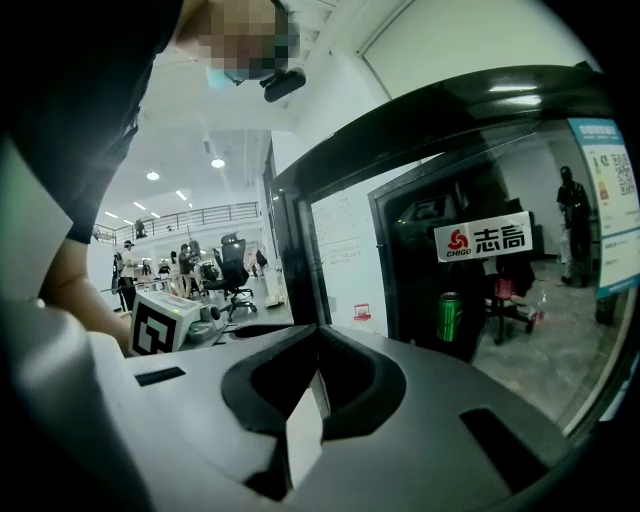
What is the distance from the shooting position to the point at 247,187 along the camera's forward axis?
251.52 inches

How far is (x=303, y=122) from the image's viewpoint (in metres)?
1.428

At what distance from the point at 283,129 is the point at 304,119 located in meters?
0.398

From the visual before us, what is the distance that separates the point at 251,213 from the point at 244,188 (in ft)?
4.118

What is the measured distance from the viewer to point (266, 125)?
4.943 feet

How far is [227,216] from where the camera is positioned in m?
6.215

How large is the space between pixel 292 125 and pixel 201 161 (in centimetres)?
517.2

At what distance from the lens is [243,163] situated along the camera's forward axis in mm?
5151

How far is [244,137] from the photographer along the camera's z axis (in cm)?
385.4

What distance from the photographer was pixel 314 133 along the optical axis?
4.241 ft

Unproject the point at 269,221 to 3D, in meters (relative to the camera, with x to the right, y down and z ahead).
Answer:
(-2.097, -1.334, 6.037)

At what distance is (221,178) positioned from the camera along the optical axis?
563.6cm

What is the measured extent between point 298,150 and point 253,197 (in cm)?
578.7

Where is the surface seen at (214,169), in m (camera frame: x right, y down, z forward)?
(-4.414, -3.526, 5.084)

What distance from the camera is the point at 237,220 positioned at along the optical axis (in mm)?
6410

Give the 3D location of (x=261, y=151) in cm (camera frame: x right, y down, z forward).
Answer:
(-205.9, -360.9, 454.3)
